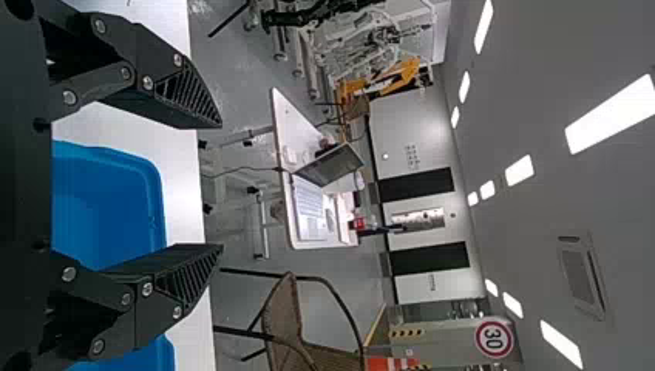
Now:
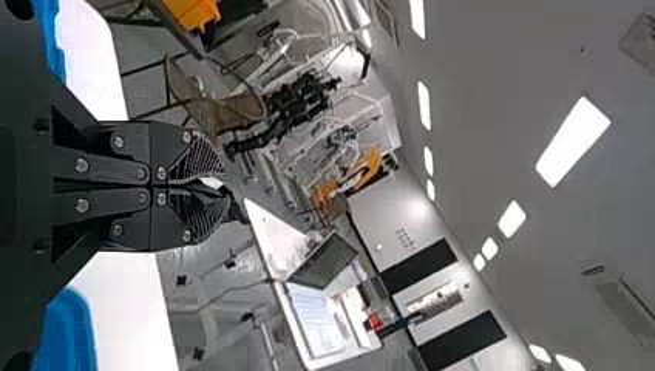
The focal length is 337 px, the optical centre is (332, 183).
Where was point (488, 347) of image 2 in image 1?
[451, 270]
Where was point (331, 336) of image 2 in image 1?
[318, 226]
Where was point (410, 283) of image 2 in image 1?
[402, 197]
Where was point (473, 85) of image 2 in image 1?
[543, 21]
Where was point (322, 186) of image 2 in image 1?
[349, 82]
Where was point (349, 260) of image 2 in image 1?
[353, 169]
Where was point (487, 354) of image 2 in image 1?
[447, 275]
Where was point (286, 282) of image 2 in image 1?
[293, 174]
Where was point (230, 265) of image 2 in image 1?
[248, 143]
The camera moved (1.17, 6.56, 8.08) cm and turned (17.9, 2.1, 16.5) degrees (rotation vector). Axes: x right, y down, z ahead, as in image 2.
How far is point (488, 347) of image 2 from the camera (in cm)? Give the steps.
Match in image 1: (451, 270)
Lens distortion: small
Corrected for the turn = (451, 270) rotated by (-17.9, -2.1, -16.5) degrees = (489, 350)
Disparity in y = 350 - 347 = 3 px, too small to triangulate
Depth ~ 816.1 cm
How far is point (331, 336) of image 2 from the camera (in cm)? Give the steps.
Match in image 1: (318, 226)
Lens distortion: small
Corrected for the turn = (318, 226) rotated by (-17.9, -2.1, -16.5) degrees = (334, 344)
Disparity in y = 344 - 336 = 8 px, too small to triangulate
Depth ~ 117.0 cm
